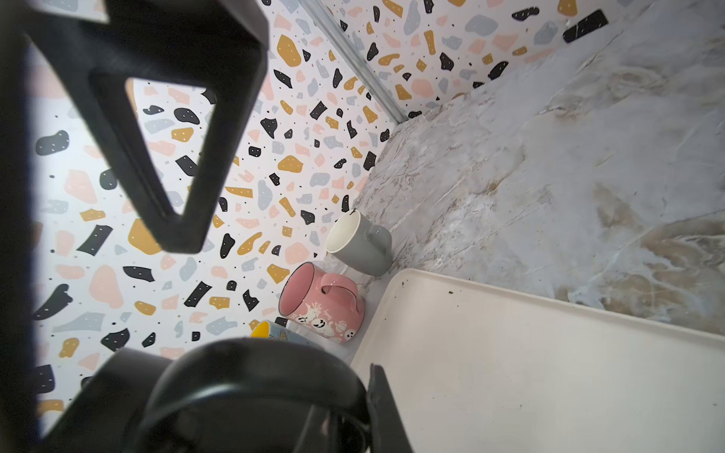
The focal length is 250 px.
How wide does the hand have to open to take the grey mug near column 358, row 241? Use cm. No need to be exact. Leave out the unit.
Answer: 8
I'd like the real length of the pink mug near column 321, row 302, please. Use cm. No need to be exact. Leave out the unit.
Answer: 14
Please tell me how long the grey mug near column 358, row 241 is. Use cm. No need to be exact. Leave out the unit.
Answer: 12
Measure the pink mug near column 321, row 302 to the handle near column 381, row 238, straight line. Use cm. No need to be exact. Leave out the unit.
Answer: 13
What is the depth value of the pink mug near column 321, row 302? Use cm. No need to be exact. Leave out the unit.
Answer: 37
